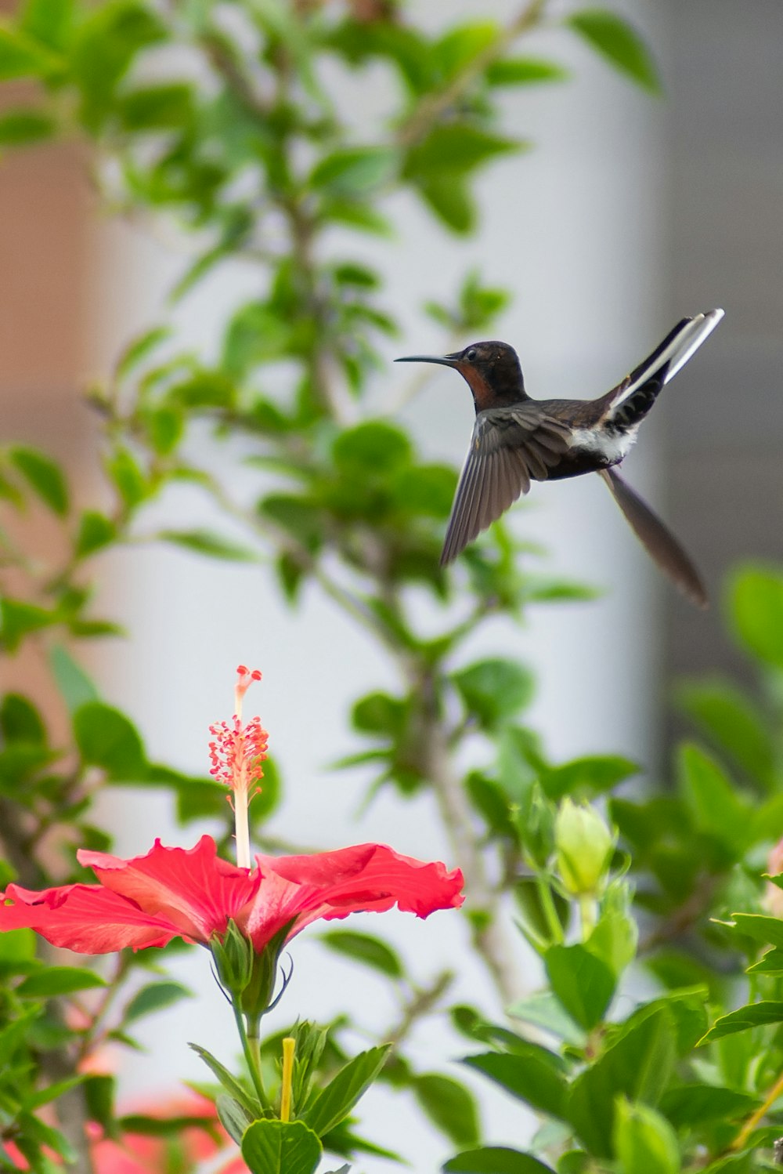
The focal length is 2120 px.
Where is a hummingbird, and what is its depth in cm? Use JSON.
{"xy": [561, 441], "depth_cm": 65.0}
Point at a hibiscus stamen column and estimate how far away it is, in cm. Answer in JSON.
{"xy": [240, 761], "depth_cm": 77.2}
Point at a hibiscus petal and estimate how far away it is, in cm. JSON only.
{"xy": [344, 889], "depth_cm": 68.9}
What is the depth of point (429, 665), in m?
1.106
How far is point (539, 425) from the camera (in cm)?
65.2
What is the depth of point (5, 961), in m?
0.804
